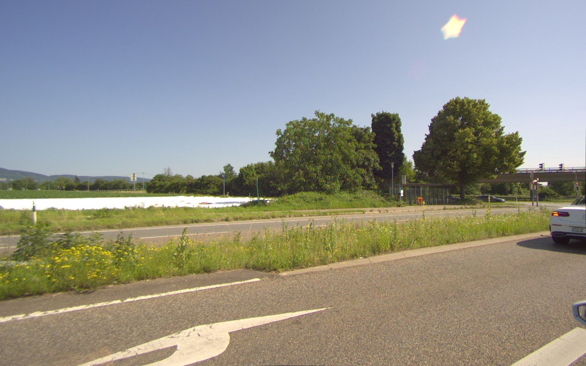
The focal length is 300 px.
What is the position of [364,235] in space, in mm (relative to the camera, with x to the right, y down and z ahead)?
(1628, 1153, 7100)

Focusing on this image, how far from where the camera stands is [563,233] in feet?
25.8

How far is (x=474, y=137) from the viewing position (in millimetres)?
39314

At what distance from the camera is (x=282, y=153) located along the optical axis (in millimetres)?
39009

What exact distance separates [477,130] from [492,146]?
3.59 m

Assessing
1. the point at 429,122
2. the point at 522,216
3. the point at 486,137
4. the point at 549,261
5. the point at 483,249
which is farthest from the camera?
the point at 429,122

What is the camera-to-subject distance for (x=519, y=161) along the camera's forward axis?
3905cm

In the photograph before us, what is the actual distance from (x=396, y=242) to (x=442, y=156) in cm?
3714

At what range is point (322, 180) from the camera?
3155 cm

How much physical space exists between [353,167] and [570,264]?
96.0 ft

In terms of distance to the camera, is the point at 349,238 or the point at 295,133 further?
the point at 295,133

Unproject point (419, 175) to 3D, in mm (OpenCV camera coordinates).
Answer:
(31501, -2447, 76007)

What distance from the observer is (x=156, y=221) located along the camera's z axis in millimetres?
14874

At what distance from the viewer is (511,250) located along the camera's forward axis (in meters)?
7.08

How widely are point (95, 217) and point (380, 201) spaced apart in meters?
25.2

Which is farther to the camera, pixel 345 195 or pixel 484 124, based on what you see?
pixel 484 124

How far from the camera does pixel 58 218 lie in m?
13.3

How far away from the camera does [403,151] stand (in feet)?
170

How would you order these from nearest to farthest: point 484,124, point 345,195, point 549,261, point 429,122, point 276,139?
point 549,261 < point 345,195 < point 276,139 < point 484,124 < point 429,122

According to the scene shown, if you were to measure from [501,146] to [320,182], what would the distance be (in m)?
24.3

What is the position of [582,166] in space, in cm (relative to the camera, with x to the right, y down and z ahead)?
(7001, -447, 7323)

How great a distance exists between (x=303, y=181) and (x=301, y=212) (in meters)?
11.1

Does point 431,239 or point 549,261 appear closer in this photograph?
point 549,261
